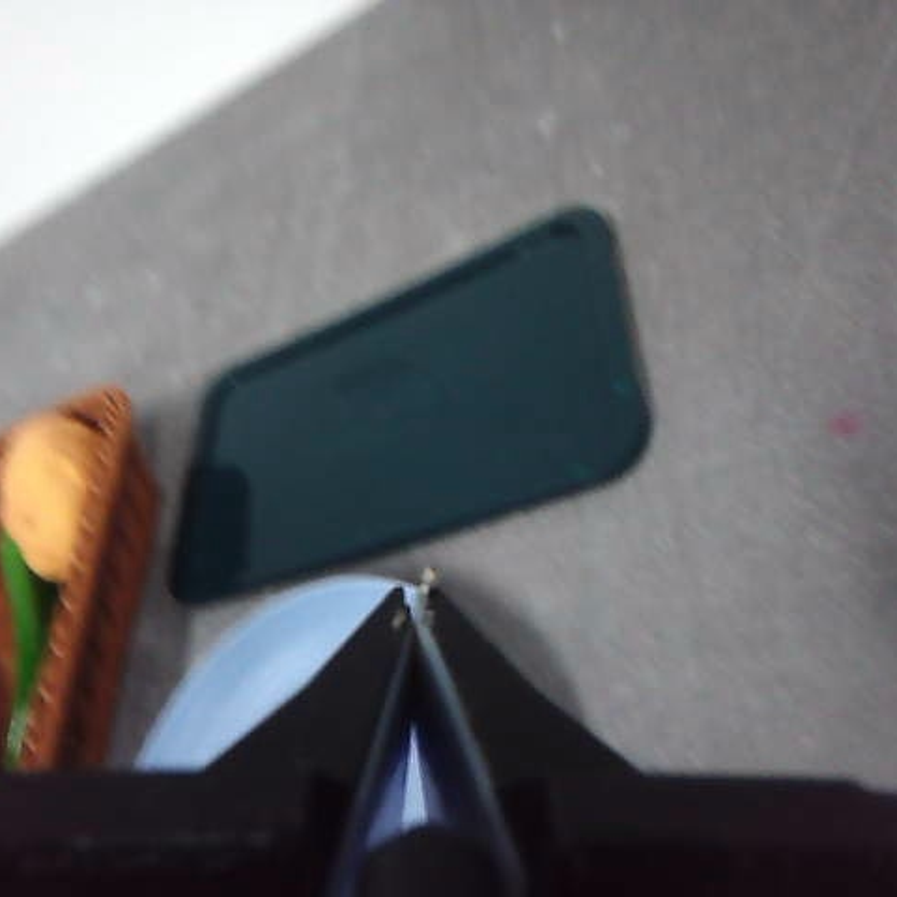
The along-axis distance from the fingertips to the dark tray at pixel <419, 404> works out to 11.6 in.
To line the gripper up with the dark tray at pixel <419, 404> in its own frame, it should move 0.1 in to the right and 2.4 in down.
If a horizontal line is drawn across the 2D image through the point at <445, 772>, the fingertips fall above it.
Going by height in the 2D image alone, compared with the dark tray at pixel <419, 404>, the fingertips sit lower.
